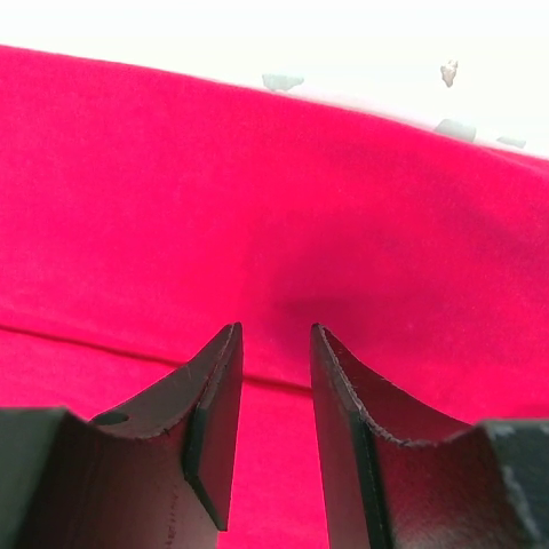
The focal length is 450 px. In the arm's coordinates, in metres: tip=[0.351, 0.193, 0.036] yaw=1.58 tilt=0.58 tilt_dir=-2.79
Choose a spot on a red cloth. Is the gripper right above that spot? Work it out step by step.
Red cloth: pixel (95, 205)
Spot straight below the gripper: (288, 311)
Error right in the image: about -0.074 m
Error up in the image: about 0.038 m
Image right, in the arm's axes = (cos(yaw), sin(yaw)) = (cos(1.58), sin(1.58)) = (-0.009, 1.000)
Image up, in the arm's axes = (-sin(yaw), cos(yaw)) = (-1.000, -0.009)
Move = error right * image right + error up * image up = -0.074 * (-0.009, 1.000) + 0.038 * (-1.000, -0.009) = (-0.037, -0.074) m
New position = tip + move = (0.351, 0.193) + (-0.037, -0.074) = (0.314, 0.119) m
Length of the move = sqrt((-0.037)^2 + (-0.074)^2) = 0.083 m
Lined up (within 0.02 m)? 0.083 >= 0.02, so no
